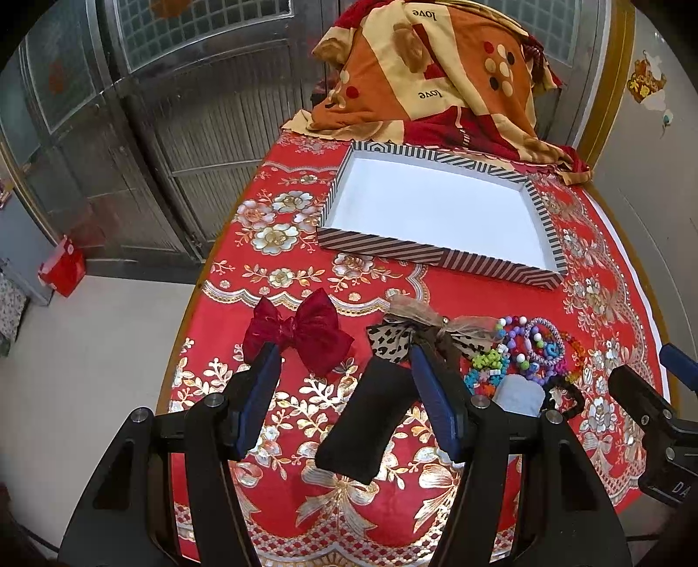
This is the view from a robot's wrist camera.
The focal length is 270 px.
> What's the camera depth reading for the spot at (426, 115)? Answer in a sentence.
I'd say 49.6 cm.
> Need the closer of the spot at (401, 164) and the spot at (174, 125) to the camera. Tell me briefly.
The spot at (401, 164), I think.
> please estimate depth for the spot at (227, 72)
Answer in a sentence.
That's 57.2 cm.
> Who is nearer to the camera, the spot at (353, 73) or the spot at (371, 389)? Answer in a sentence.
The spot at (371, 389) is closest.
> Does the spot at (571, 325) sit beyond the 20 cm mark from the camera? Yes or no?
Yes
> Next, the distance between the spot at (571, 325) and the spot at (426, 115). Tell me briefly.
About 50.6 cm.
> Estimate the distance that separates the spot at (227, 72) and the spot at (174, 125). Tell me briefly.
Around 31.1 cm.
